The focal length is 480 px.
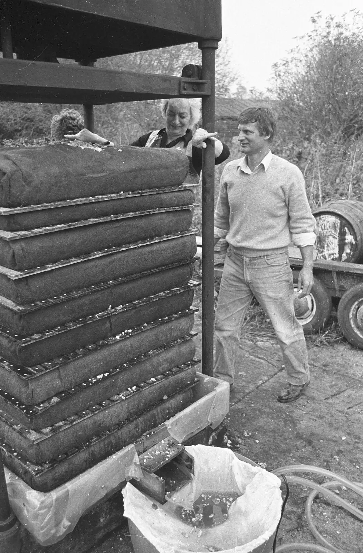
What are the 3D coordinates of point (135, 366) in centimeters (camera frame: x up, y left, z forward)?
(-46, 23, 246)

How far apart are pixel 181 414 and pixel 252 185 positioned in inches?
66.0

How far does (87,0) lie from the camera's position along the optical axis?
2.03 metres

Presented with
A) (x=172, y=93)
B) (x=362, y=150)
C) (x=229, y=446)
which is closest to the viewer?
(x=172, y=93)

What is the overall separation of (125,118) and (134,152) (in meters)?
11.0

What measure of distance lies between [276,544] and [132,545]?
70 centimetres

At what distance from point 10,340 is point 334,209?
12.4ft

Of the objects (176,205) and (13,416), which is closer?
(13,416)

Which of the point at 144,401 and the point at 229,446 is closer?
the point at 144,401

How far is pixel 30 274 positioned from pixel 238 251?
1938 mm

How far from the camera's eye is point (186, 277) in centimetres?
273

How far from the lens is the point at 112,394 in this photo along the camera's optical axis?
2379 millimetres

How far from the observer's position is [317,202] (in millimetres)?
6996

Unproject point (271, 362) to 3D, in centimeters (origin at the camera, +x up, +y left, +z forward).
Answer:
(-79, -83, 446)

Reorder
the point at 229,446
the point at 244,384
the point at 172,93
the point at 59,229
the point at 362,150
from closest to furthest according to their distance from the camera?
the point at 59,229 → the point at 172,93 → the point at 229,446 → the point at 244,384 → the point at 362,150

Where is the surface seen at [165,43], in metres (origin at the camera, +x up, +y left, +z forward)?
(1.35, 0.09, 2.81)

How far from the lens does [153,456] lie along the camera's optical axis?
2.24m

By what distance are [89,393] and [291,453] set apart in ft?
5.01

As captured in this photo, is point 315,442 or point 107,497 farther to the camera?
point 315,442

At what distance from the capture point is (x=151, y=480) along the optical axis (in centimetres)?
210

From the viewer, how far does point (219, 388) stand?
110 inches

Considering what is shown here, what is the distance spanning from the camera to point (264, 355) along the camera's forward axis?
15.1 ft

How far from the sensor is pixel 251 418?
3.51m
